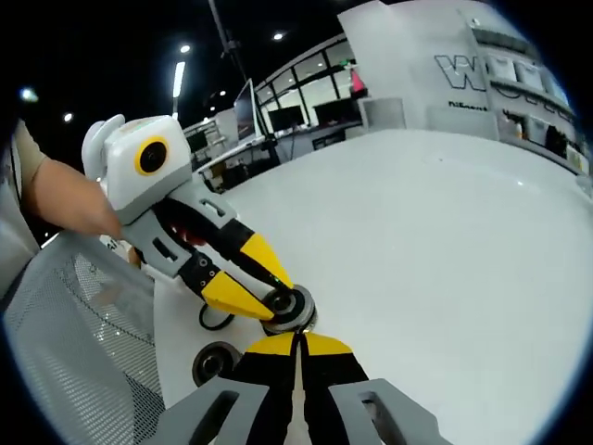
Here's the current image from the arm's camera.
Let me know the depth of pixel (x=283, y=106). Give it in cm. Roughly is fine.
335 cm
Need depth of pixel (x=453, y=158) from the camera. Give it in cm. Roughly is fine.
33 cm
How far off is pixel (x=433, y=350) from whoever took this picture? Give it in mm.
84 mm
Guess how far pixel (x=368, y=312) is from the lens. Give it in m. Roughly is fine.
0.13 m
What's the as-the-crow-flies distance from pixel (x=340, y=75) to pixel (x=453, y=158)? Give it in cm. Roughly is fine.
309 cm
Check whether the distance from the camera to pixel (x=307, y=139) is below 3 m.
yes
